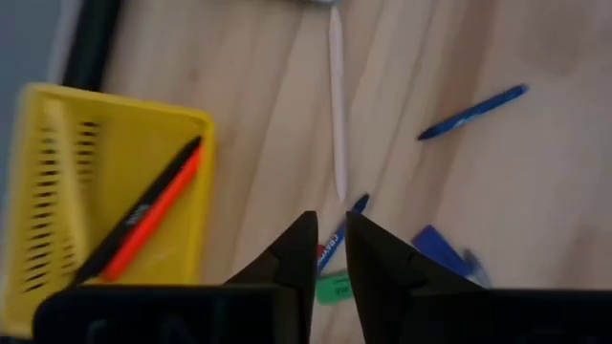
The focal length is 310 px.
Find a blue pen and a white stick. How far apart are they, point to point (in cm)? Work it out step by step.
Blue pen: pixel (474, 109), depth: about 23.2 cm
White stick: pixel (337, 105), depth: about 23.6 cm
Difference in the image plane: about 10.4 cm
Depth difference = 23.6 - 23.2 = 0.4 cm
Total distance = sqrt(difference in the image plane^2 + depth difference^2) = sqrt(10.4^2 + 0.4^2) = 10.4 cm
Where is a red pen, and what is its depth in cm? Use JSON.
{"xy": [152, 220], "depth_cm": 22.6}
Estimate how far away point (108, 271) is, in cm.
22.6
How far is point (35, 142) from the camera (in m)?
0.186
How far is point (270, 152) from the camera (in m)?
0.238
